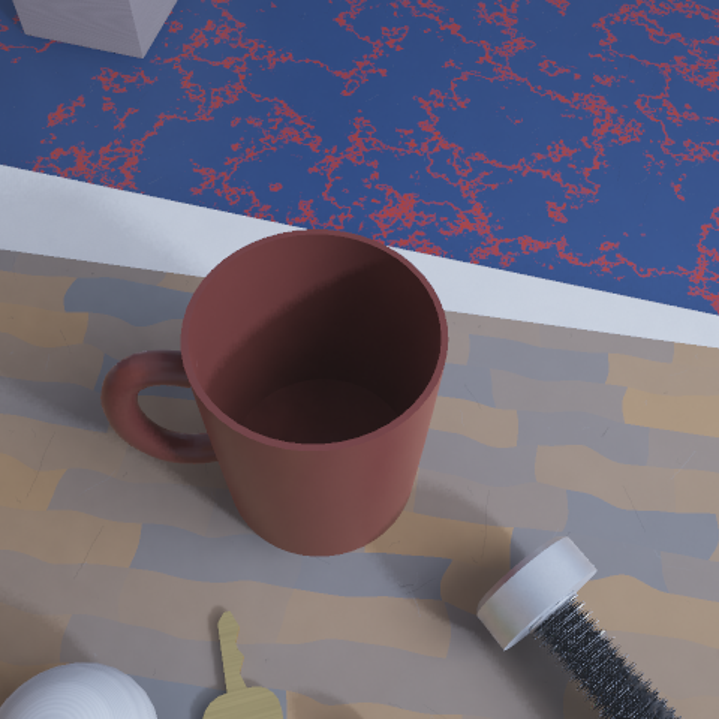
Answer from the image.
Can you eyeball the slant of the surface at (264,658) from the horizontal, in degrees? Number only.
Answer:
0
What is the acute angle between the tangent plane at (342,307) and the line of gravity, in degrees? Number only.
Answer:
2
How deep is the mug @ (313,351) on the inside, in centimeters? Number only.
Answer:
7.9
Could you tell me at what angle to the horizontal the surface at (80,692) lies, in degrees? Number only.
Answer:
35
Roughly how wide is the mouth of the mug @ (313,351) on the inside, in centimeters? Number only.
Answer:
6.7
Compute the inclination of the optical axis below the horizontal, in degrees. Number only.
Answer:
58
